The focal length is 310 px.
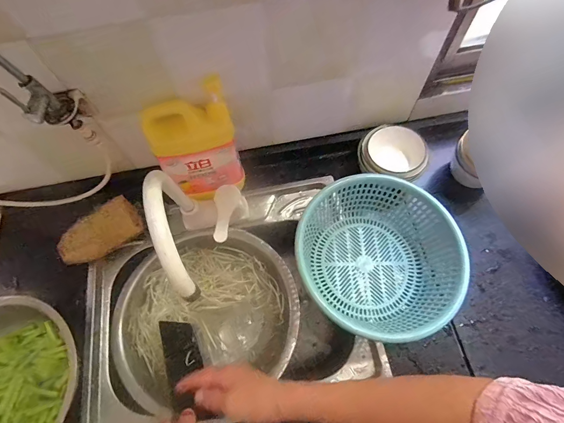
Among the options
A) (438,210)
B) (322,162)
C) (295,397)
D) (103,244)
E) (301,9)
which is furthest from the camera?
(322,162)

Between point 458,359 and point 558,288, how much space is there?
0.233 meters

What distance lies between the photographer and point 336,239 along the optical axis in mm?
599

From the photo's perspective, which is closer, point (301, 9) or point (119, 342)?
point (301, 9)

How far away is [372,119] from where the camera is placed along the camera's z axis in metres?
0.636

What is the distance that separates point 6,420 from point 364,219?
26.46 inches

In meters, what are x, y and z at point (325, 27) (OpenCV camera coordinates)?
(0.064, -0.274, 0.455)

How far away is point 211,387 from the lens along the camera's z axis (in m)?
0.387

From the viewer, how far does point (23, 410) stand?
1.570 feet

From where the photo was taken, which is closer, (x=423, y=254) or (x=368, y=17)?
(x=368, y=17)

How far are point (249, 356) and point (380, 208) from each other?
370 mm

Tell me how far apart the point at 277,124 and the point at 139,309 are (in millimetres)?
455

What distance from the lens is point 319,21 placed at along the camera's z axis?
445 millimetres

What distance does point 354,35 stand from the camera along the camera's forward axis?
0.467 m

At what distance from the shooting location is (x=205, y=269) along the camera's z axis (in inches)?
24.82

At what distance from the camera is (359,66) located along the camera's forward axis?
0.529m

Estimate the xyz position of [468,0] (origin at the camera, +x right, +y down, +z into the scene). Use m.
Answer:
(0.271, -0.307, 0.445)

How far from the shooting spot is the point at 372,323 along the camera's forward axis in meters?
0.534

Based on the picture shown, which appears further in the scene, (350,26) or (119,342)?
(119,342)

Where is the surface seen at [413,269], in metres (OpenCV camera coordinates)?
(0.250, 0.111, 0.581)

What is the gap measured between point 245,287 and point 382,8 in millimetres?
519

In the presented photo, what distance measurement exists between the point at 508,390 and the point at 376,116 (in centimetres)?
50.2

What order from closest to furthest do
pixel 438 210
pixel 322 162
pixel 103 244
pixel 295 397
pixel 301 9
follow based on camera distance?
pixel 295 397 → pixel 301 9 → pixel 438 210 → pixel 103 244 → pixel 322 162
